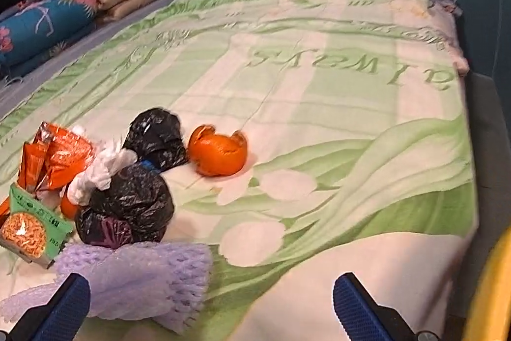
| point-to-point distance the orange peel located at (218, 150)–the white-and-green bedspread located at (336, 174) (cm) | 11.4 |
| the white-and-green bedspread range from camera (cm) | 25.9 |
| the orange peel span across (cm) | 6.1 |
